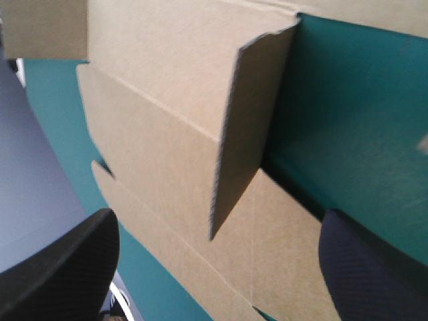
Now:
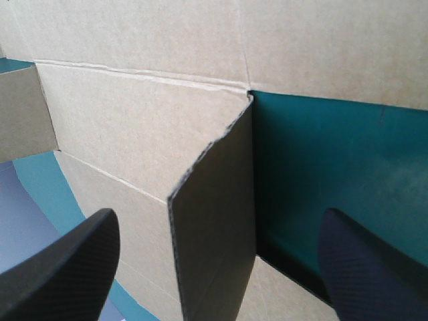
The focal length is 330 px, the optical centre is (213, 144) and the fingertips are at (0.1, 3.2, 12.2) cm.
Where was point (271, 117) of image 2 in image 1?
[311, 40]
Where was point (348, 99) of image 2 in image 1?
[382, 28]
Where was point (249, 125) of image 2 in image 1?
[290, 44]
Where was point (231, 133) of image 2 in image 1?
[280, 35]
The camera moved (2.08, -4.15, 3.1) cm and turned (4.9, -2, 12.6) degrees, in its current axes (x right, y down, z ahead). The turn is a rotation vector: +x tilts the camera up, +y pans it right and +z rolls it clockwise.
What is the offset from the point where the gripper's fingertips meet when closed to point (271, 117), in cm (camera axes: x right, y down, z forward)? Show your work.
Same point in image 1: (311, 40)
Lens distortion: small
Without the rotation = (311, 40) rotated by (-4.9, 2, -12.6) degrees = (299, 50)
Disparity in y = 50 - 117 = -67 px
Pixels from centre = 50 - 144 = -94 px
Depth = (focal length × move down - pixels from centre × move ahead) / disparity = (330 × (-4.15) - (-94) × 3.1) / (-67) = (-1369.5 - (-291.4)) / (-67) = -1078.1 / (-67) = 16.1 cm
Right of the camera = (x - centre x) × depth / focal length = (271 - 213) × 16.1 / 330 = 2.8 cm
Down from the camera = (y - centre y) × depth / focal length = (117 - 144) × 16.1 / 330 = -1.3 cm
Offset = (right, down, depth) - fingertips = (2.8, -1.3, 16.1) - (0.1, 3.2, 12.2) = (2.7, -4.5, 3.9) cm
Would the fingertips close on that exact spot? no
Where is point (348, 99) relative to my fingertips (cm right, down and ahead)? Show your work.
Same point in image 1: (382, 28)
Lens distortion: small
Without the rotation = (382, 28) rotated by (-4.9, 2, -12.6) degrees = (365, 23)
Disparity in y = 23 - 99 = -76 px
Pixels from centre = 23 - 144 = -121 px
Depth = (focal length × move down - pixels from centre × move ahead) / disparity = (330 × (-4.15) - (-121) × 3.1) / (-76) = (-1369.5 - (-375.1)) / (-76) = -994.4 / (-76) = 13.1 cm
Right of the camera = (x - centre x) × depth / focal length = (348 - 213) × 13.1 / 330 = 5.4 cm
Down from the camera = (y - centre y) × depth / focal length = (99 - 144) × 13.1 / 330 = -1.8 cm
Offset = (right, down, depth) - fingertips = (5.4, -1.8, 13.1) - (0.1, 3.2, 12.2) = (5.3, -5.0, 0.9) cm
Would the fingertips close on that exact spot? no
